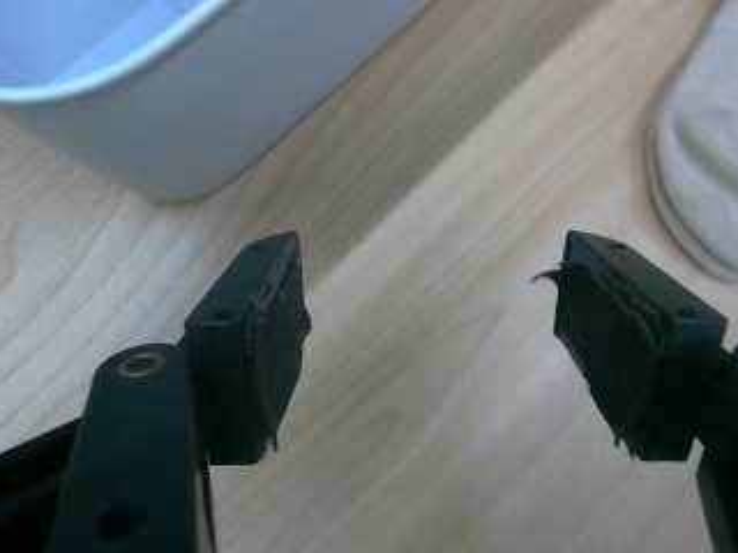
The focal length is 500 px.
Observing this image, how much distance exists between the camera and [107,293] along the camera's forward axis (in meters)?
0.169

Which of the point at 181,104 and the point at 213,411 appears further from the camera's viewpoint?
the point at 181,104

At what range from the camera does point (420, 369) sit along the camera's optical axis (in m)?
0.165

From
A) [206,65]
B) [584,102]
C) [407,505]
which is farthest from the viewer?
[584,102]

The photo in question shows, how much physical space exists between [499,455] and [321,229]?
95mm

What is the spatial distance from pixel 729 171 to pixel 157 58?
0.618 feet

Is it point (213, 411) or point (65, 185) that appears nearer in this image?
point (213, 411)

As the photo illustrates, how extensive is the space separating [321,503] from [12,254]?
13.0 centimetres

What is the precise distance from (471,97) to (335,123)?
0.050m

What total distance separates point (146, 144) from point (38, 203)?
7.6 cm

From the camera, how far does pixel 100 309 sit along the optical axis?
0.553 ft

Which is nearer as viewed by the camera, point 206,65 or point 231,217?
point 206,65

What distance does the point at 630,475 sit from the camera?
0.522ft

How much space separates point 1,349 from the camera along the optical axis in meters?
0.167

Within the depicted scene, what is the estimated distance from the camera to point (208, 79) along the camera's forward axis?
115 millimetres

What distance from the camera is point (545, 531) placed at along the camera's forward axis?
157 mm

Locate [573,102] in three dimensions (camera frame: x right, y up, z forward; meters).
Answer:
(0.075, 0.064, 0.179)

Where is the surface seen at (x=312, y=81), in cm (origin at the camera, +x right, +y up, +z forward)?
(-1.7, 6.1, 15.7)

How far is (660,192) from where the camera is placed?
0.569 feet

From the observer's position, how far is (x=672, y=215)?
0.172m

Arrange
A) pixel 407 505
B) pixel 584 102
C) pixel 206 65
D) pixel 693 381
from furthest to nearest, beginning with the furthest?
pixel 584 102, pixel 407 505, pixel 206 65, pixel 693 381

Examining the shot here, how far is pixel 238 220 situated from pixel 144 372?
0.106 meters

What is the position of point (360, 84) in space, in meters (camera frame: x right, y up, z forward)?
(-0.003, 0.069, 0.180)
